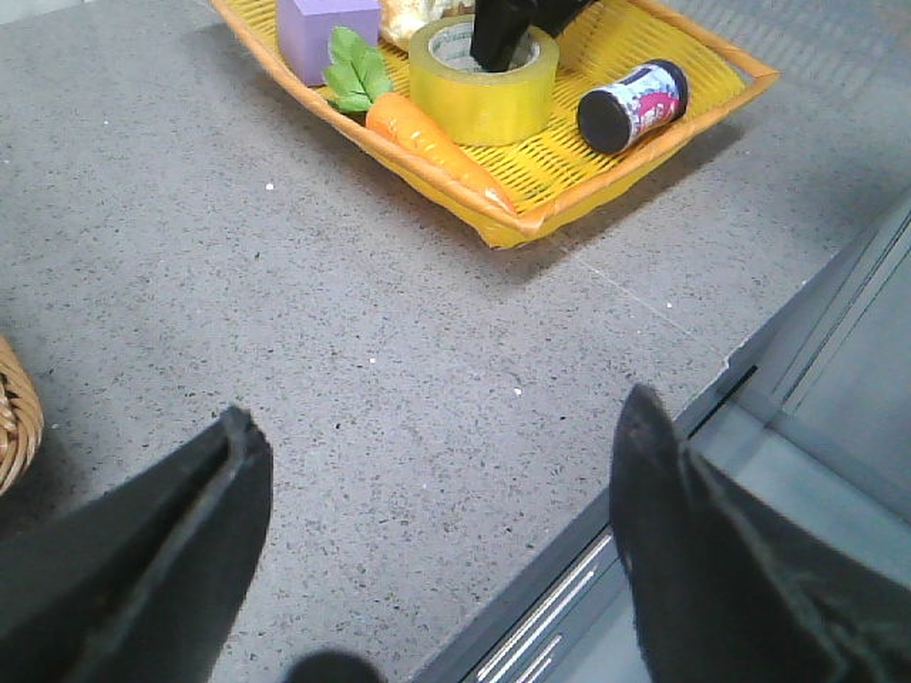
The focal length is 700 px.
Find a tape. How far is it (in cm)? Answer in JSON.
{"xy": [481, 107], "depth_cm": 49.1}
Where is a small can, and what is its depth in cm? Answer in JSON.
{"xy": [649, 98], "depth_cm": 49.6}
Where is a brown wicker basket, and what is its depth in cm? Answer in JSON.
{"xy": [20, 409], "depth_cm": 27.0}
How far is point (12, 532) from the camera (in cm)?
30.3
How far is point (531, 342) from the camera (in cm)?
39.7
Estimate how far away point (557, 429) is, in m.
0.358
